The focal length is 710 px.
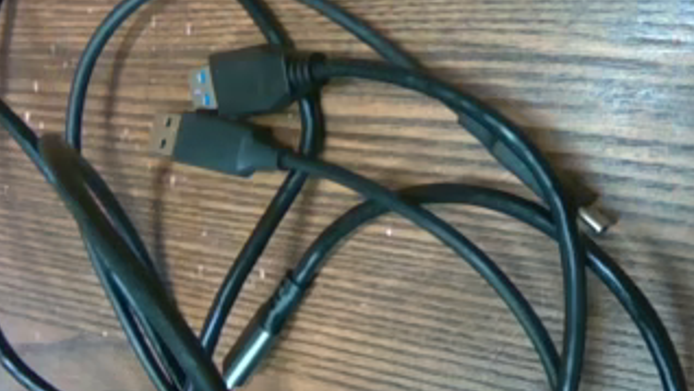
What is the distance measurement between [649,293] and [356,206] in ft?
0.242

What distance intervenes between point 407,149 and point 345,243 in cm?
3.1

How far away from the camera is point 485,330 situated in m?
0.169

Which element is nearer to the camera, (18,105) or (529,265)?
(529,265)

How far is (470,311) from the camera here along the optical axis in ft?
0.558

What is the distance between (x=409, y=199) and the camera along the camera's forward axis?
171 mm

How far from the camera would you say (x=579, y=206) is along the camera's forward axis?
152 millimetres

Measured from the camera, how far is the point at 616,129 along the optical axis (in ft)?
0.478

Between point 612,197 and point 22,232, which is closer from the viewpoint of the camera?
point 612,197

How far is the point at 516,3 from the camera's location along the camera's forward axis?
15.3 centimetres

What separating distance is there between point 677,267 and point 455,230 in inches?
1.99

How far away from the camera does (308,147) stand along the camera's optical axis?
183mm

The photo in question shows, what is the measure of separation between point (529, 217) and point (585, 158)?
0.060 feet

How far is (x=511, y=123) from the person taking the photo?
0.153 metres

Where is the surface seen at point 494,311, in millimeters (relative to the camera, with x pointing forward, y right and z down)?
(167, 36, 28)

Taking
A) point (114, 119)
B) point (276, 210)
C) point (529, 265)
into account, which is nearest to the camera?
point (529, 265)

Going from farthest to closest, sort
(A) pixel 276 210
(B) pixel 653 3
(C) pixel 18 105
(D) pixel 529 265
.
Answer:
(C) pixel 18 105 > (A) pixel 276 210 > (D) pixel 529 265 > (B) pixel 653 3

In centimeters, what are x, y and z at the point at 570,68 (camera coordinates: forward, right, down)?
(14.9, 4.9, -2.8)

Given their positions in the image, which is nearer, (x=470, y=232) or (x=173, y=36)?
(x=470, y=232)

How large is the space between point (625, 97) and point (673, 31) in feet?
0.053

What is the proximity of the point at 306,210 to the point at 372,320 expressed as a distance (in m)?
0.034

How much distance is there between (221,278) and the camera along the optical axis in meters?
0.210

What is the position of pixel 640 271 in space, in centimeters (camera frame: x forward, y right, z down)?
(14.7, 6.4, 1.7)
